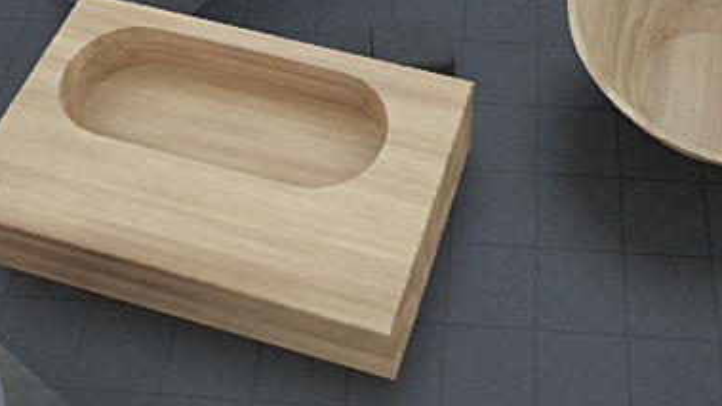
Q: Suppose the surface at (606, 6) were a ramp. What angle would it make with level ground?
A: approximately 57°
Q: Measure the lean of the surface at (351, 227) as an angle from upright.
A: approximately 90°
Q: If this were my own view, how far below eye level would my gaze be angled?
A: approximately 61°
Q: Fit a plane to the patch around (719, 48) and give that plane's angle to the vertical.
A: approximately 90°
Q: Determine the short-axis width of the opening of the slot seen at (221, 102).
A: approximately 0.04 m
